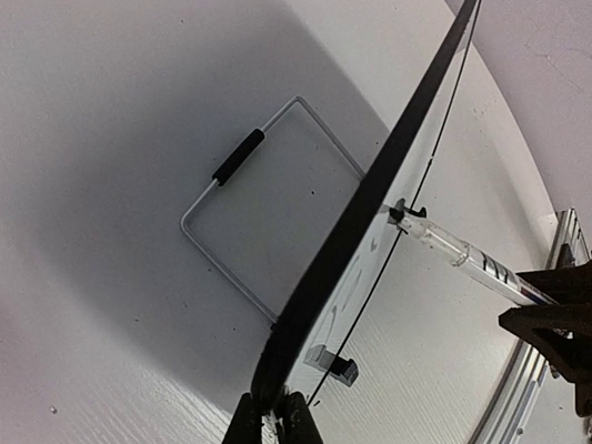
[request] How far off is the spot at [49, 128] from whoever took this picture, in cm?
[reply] Around 20.4 centimeters.
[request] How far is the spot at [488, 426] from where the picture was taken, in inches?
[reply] Around 14.7 inches.
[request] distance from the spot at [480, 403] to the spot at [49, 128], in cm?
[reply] Around 50.8 centimeters.
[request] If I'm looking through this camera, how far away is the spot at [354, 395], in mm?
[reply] Around 289 millimeters.
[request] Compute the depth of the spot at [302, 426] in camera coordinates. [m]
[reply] Around 0.075 meters.
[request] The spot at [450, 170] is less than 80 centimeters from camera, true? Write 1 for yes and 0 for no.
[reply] 1
